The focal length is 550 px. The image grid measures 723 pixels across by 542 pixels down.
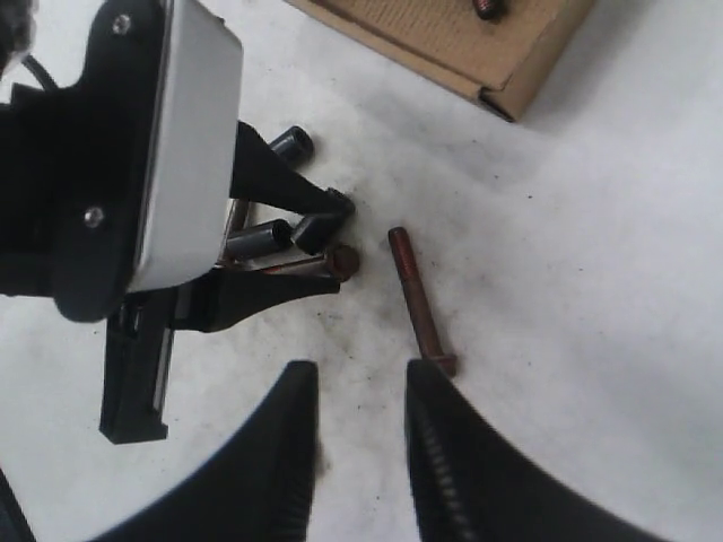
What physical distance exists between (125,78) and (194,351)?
9.52 inches

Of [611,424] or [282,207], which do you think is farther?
[282,207]

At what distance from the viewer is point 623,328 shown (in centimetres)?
21.9

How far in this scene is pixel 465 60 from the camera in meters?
0.265

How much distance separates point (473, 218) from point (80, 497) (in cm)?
32.9

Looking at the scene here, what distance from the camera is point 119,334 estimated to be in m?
0.203

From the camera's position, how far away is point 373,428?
270 millimetres

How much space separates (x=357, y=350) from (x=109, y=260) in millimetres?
173

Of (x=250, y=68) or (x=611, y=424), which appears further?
(x=250, y=68)

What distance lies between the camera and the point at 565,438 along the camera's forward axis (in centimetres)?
22.5

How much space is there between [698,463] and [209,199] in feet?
0.635

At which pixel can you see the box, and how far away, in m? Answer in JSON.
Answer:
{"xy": [452, 45], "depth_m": 0.270}

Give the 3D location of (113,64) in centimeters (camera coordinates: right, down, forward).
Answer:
(-5.7, -4.1, 12.8)

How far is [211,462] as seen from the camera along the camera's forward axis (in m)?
0.079

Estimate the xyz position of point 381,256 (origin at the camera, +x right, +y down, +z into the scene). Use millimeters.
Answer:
(10, 6, 279)

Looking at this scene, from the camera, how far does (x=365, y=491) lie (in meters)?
0.269

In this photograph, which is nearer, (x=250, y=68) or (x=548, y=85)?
(x=548, y=85)

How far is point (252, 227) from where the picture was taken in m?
0.311
